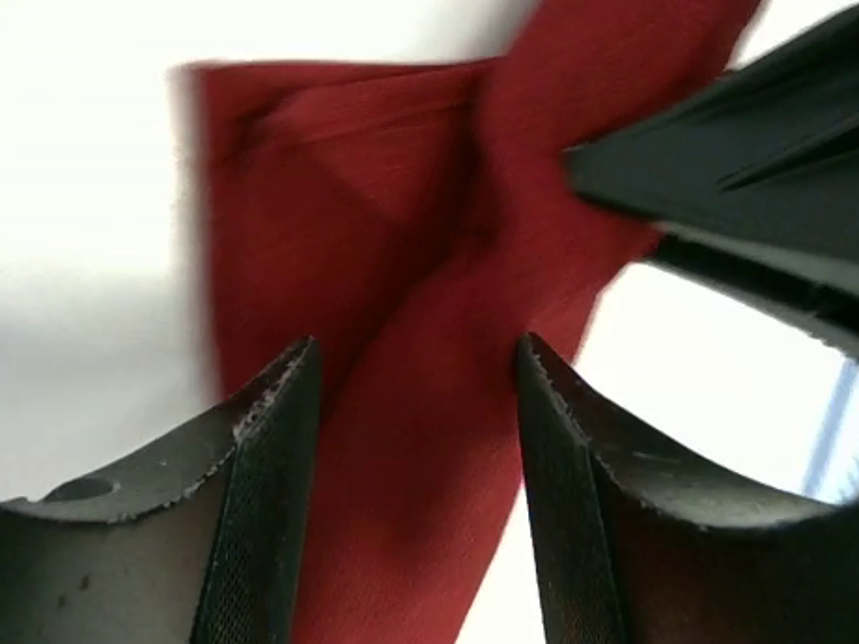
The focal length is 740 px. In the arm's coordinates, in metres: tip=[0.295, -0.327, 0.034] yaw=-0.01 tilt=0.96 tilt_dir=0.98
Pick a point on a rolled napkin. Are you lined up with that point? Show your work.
Rolled napkin: pixel (456, 252)
Spot straight below the gripper: (348, 325)
Offset right in the image ~ 0.025 m
Offset up in the image ~ 0.015 m
Image right, in the arm's axes = (cos(yaw), sin(yaw)) = (cos(-0.01), sin(-0.01)) = (1.000, -0.010)
Image up, in the arm's axes = (-sin(yaw), cos(yaw)) = (0.010, 1.000)
Move = offset right * image right + offset up * image up = 0.025 * (1.000, -0.010) + 0.015 * (0.010, 1.000) = (0.025, 0.015) m
New position = tip + move = (0.295, -0.327) + (0.025, 0.015) = (0.320, -0.312) m
Distance to move = sqrt(0.025**2 + 0.015**2) = 0.029 m
Lined up (within 0.02 m)? 0.029 >= 0.02, so no
